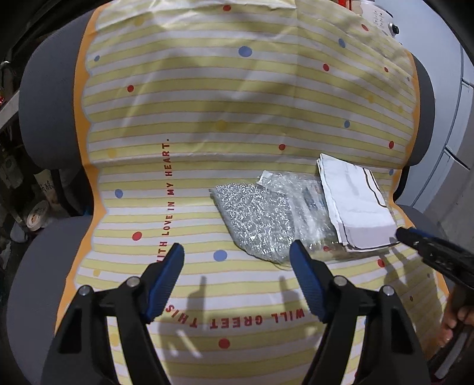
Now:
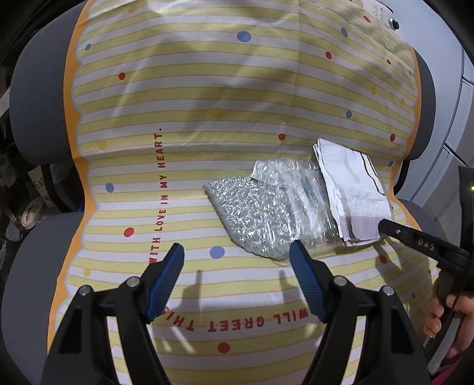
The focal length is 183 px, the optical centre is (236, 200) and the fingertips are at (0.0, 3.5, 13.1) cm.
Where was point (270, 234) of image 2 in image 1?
[270, 239]
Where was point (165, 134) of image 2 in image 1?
[172, 144]
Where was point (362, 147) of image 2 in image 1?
[361, 155]
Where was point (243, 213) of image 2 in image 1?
[246, 218]
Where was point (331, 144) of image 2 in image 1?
[333, 159]
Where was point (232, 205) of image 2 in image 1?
[236, 210]
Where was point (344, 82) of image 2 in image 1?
[341, 93]
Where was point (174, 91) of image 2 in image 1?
[181, 104]
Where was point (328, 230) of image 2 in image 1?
[326, 237]
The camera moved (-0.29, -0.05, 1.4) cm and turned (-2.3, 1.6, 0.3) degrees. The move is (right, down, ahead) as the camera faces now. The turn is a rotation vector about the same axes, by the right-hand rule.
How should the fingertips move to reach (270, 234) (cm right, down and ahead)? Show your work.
Match in image 1: (270, 239)
Lens distortion: small
Corrected for the turn = (270, 239) rotated by (2.3, -1.6, -0.3) degrees = (265, 231)
Disparity in x = 265 - 270 = -5 px, too small to triangulate
Depth ≈ 18.1 cm
Right of the camera ≈ 3.5 cm
Down from the camera ≈ 3.5 cm
From the fingertips = (right, down, depth) - fingertips = (3.5, 3.5, 18.1) - (0.0, 3.5, 13.1) = (3.5, 0.0, 5.0) cm
Between the fingers? no
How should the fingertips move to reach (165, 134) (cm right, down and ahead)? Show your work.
Match in image 1: (172, 144)
Lens distortion: too large to triangulate
Depth ≈ 19.8 cm
Right of the camera ≈ -8.6 cm
Down from the camera ≈ -8.0 cm
From the fingertips = (right, down, depth) - fingertips = (-8.6, -8.0, 19.8) - (0.0, 3.5, 13.1) = (-8.6, -11.5, 6.7) cm
Between the fingers? no
